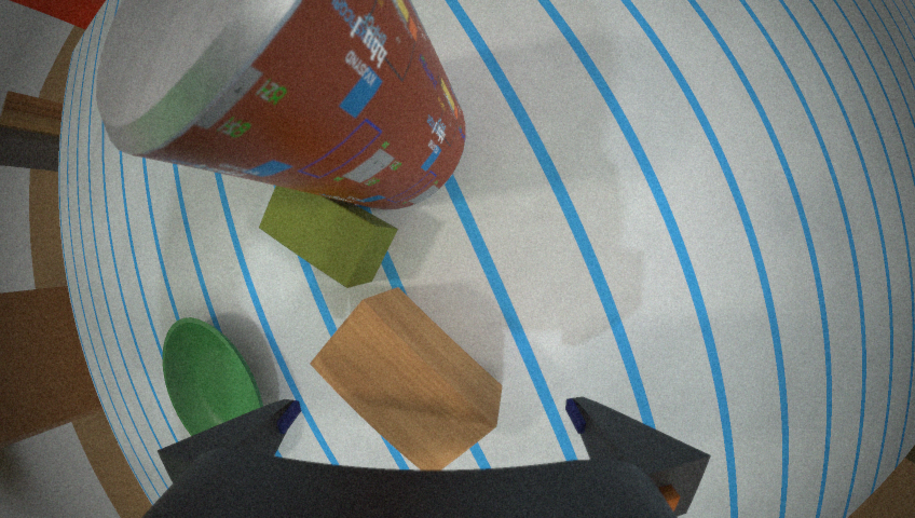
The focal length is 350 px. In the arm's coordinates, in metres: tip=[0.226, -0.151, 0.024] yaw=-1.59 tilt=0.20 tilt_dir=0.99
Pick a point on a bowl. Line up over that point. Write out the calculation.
Bowl: pixel (206, 376)
Where the gripper would land: (448, 376)
Error right in the picture ≈ -0.160 m
Error up in the picture ≈ -0.018 m
Picture right, in the arm's axes = (cos(yaw), sin(yaw)) = (cos(-1.59), sin(-1.59)) = (-0.019, -1.000)
Picture up, in the arm's axes = (-sin(yaw), cos(yaw)) = (1.000, -0.019)
Move = error right * picture right + error up * picture up = -0.160 * (-0.019, -1.000) + (-0.018) * (1.000, -0.019) = (-0.015, 0.160) m
Target = tip + move = (0.226, -0.151) + (-0.015, 0.160) = (0.211, 0.009) m
Length of the move = sqrt((-0.015)^2 + 0.160^2) = 0.161 m
Lined up already (within 0.02 m)? 0.161 >= 0.02, so no
